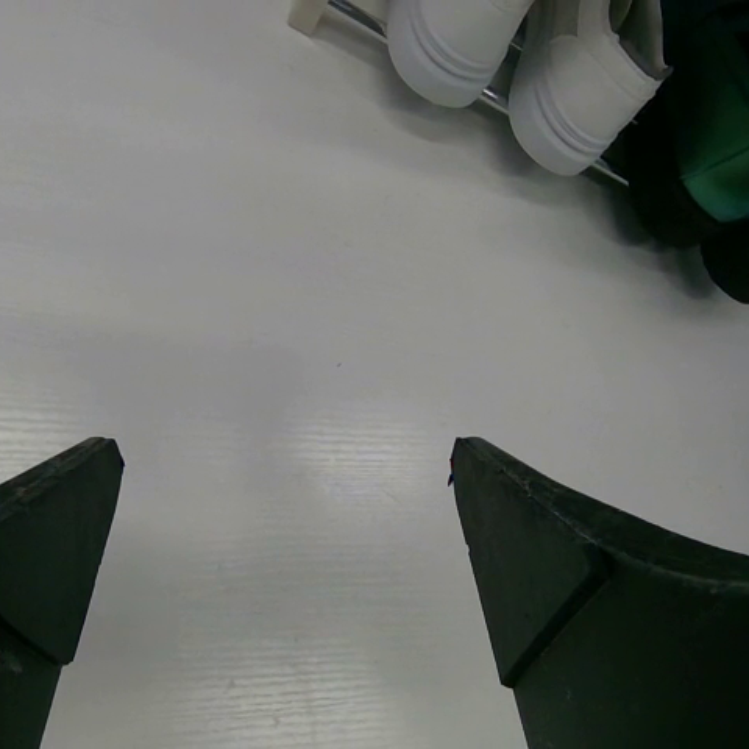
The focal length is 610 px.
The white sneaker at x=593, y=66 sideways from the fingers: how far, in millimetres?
right by 172 millimetres
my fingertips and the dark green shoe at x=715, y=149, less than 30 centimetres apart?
nope
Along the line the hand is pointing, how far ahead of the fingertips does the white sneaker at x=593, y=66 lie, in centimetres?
28.0 centimetres
